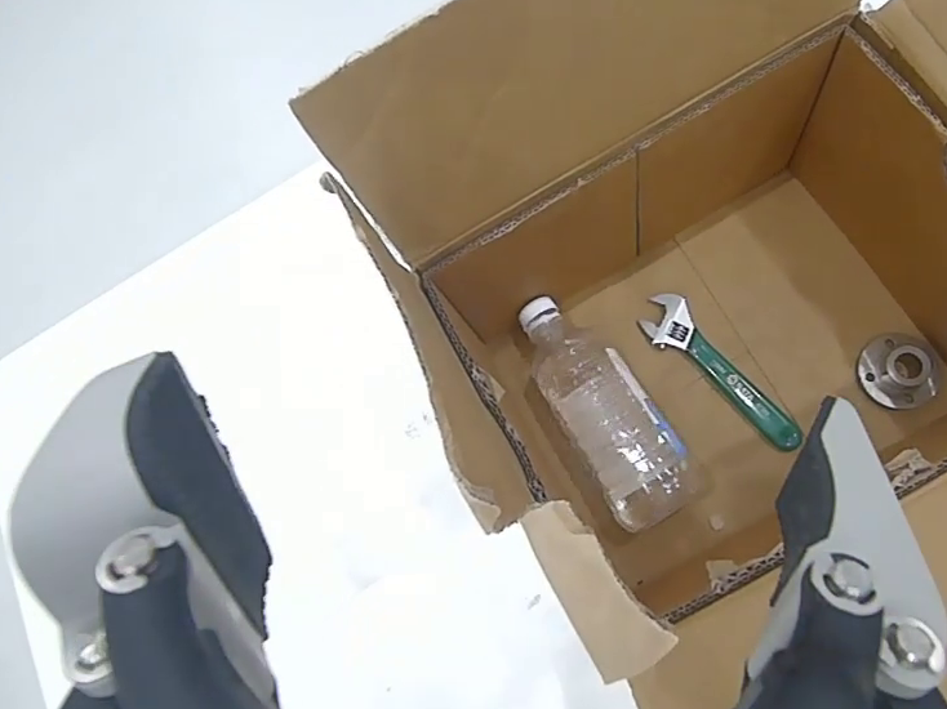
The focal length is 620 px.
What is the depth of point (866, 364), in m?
0.452
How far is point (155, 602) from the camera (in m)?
0.075
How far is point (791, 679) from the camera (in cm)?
7.4
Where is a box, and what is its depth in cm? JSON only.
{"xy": [675, 99], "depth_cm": 35.1}
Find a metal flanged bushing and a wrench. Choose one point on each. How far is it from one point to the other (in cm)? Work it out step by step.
Metal flanged bushing: pixel (898, 369), depth: about 45.0 cm
Wrench: pixel (675, 331), depth: about 48.4 cm
Gap in the image plane: about 16.1 cm
Depth gap = 48.4 - 45.0 = 3.4 cm
Straight-line distance = sqrt(gap in the image plane^2 + depth gap^2) = sqrt(16.1^2 + 3.4^2) = 16.5 cm
